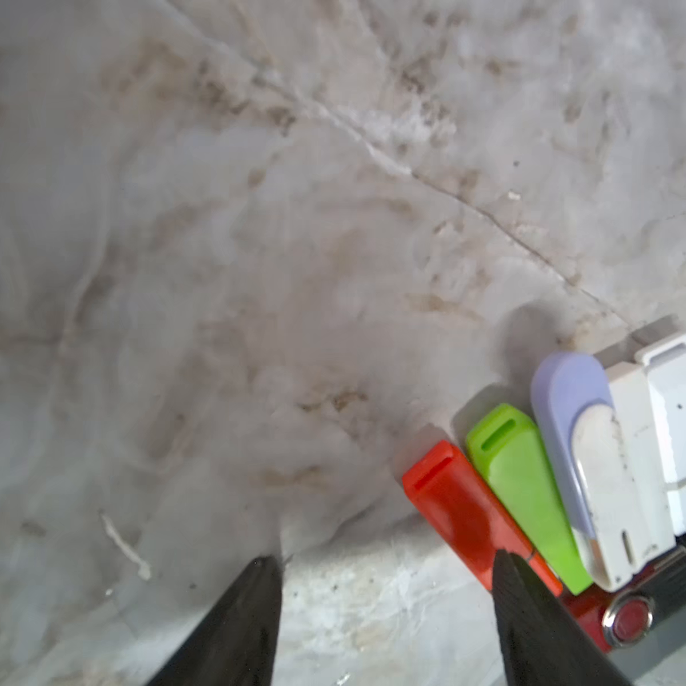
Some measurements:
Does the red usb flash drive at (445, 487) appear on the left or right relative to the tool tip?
right
